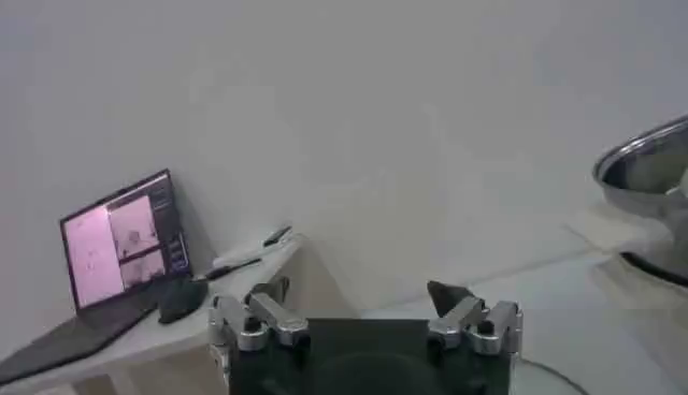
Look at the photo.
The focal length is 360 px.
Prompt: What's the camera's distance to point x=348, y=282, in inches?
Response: 28.9 inches

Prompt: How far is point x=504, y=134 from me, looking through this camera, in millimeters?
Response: 597 millimeters

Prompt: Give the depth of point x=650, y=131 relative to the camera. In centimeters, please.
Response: 38.3 centimeters

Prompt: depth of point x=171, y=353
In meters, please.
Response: 0.444 meters

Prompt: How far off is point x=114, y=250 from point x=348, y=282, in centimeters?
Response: 55.6 centimeters

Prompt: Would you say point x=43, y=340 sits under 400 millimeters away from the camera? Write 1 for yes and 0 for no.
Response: 0

